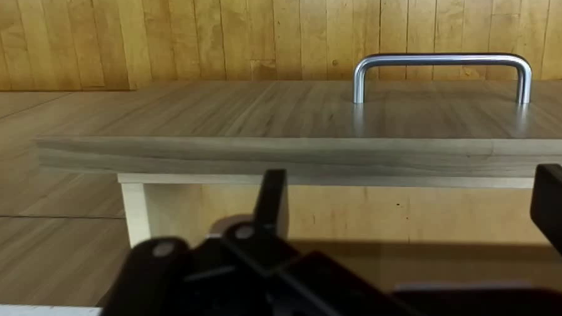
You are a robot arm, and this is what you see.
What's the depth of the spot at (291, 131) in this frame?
23.7 centimeters

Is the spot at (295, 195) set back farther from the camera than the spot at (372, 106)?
Yep

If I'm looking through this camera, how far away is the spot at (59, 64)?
108.9 centimeters

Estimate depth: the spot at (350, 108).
27.7 centimeters

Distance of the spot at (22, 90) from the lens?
112.3 centimeters

